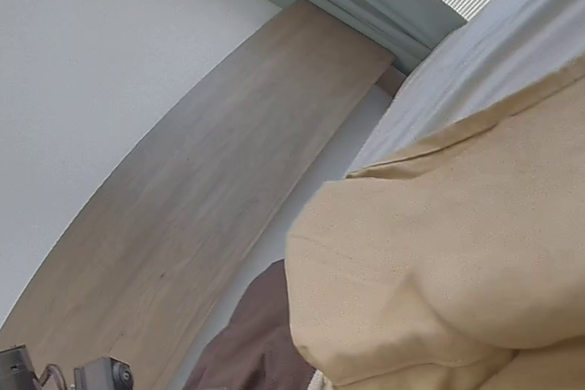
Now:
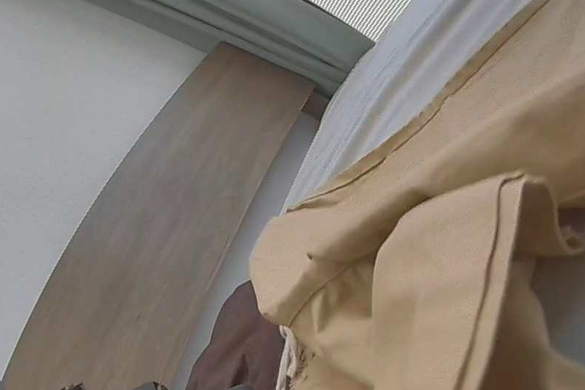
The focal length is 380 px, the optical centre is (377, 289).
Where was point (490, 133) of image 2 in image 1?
moved
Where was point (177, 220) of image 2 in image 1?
[223, 177]
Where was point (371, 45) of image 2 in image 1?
[463, 22]
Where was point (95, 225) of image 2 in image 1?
[133, 169]
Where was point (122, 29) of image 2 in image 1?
out of view
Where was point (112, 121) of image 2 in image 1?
[171, 63]
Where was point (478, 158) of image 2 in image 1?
moved
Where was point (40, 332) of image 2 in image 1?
[55, 274]
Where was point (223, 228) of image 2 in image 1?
[271, 193]
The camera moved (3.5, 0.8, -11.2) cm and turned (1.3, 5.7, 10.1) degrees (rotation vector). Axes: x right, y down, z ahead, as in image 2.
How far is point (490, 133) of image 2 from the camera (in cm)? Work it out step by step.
Same point in image 1: it moved, so can't triangulate
Depth ≈ 12.1 cm
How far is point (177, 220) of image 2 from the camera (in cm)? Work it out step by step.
Same point in image 1: (223, 177)
Lens distortion: too large to triangulate
Depth ≈ 95.5 cm
